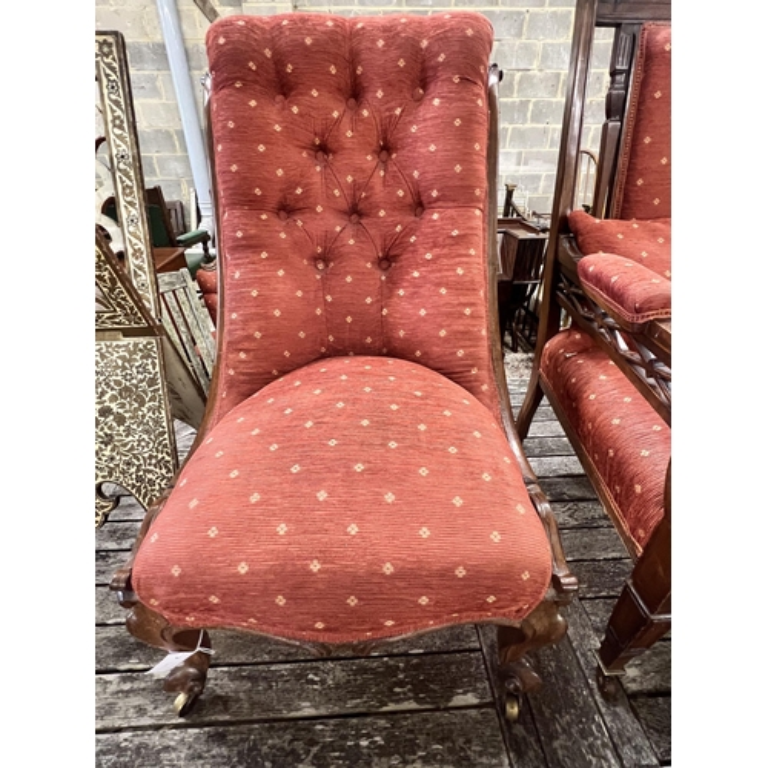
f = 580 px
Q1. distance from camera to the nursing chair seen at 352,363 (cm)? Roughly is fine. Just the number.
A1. 92

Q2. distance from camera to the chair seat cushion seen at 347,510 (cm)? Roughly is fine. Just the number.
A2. 67

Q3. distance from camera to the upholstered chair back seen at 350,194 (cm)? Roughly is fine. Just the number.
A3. 95

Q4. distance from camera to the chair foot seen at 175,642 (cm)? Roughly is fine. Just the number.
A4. 74

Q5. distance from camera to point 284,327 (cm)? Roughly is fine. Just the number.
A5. 93

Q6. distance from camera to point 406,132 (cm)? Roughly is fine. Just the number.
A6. 92

